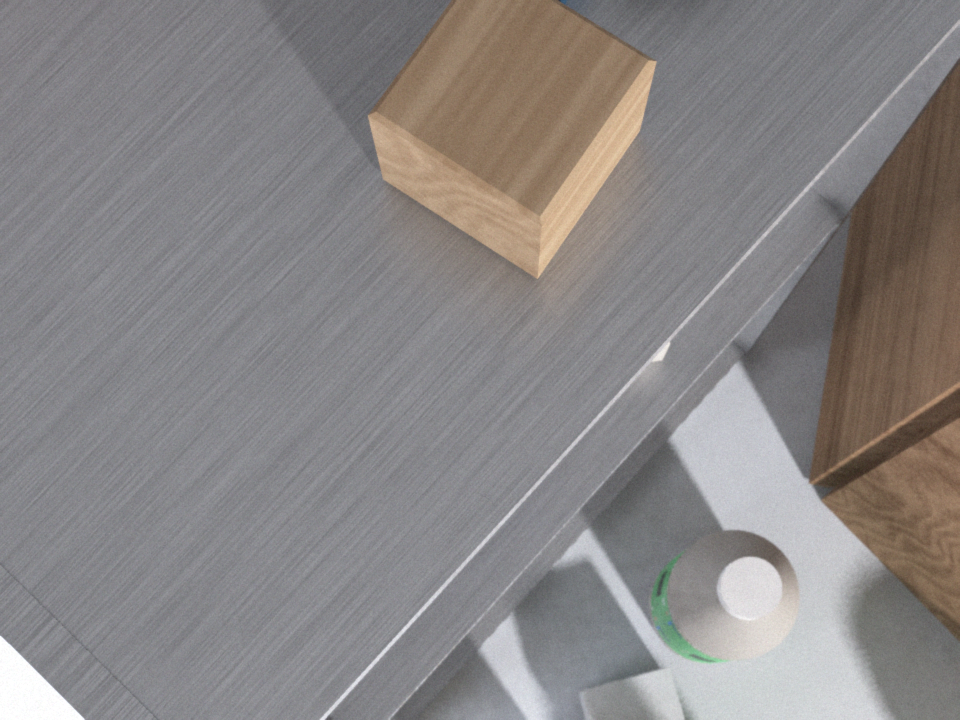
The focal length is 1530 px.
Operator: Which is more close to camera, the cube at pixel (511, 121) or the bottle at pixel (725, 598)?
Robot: The cube.
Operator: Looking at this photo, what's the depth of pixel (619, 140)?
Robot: 363 mm.
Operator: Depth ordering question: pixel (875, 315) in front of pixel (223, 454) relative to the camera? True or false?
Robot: False.
